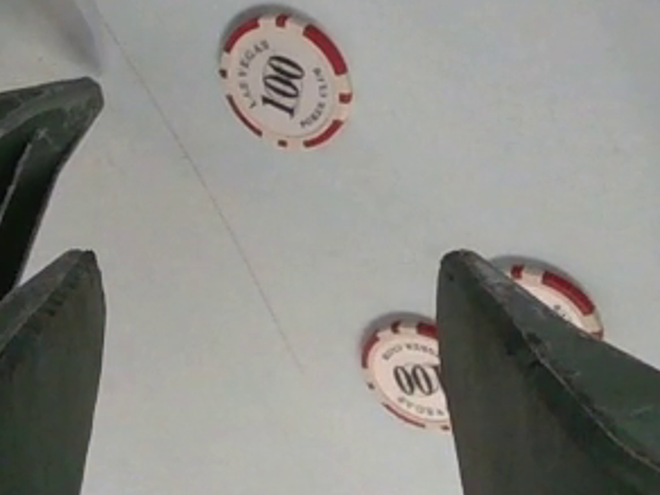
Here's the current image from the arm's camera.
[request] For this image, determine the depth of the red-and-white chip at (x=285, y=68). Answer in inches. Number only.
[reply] 10.7
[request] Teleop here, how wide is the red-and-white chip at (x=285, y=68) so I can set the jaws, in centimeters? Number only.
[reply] 4.0
